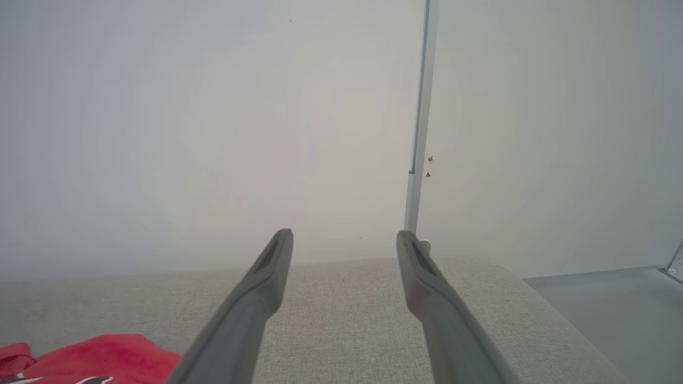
Distance of the point at 236,300 relative to the point at 460,154? [centimeters] Roughly is fine. Reply in plain English.

They're about 62 cm apart.

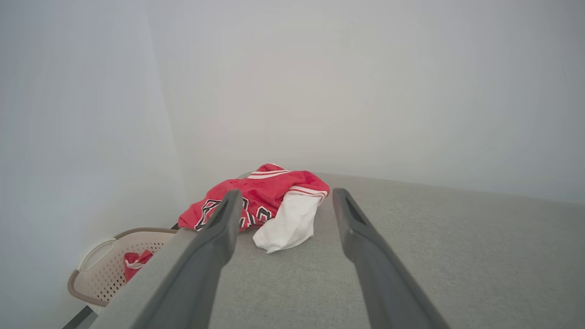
Distance of the point at 508,306 relative to the point at 257,101? [centimeters] Roughly is fine. Reply in plain English.

They're about 63 cm apart.

